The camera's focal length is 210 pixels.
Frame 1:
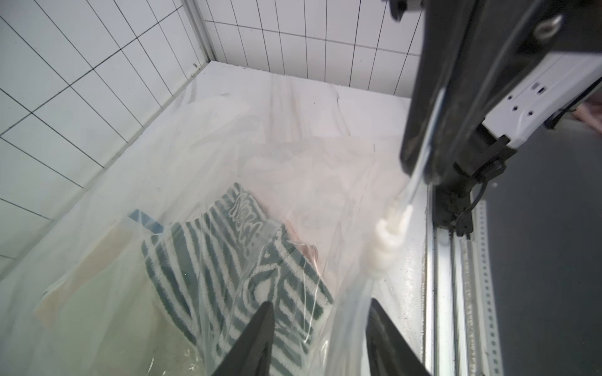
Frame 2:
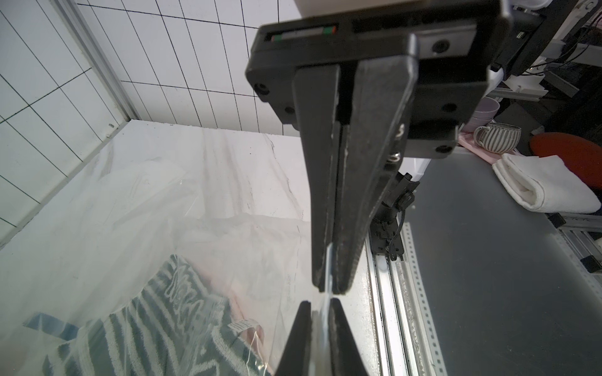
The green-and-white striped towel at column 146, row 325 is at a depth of 13.2 inches.
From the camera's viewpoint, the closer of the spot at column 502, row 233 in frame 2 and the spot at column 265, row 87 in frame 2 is the spot at column 265, row 87 in frame 2.
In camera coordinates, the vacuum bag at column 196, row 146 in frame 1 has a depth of 19.6 inches.
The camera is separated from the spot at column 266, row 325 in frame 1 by 3.2 inches.
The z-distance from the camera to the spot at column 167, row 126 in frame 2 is 25.1 inches.
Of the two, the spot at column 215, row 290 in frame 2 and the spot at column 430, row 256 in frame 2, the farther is the spot at column 430, row 256 in frame 2.
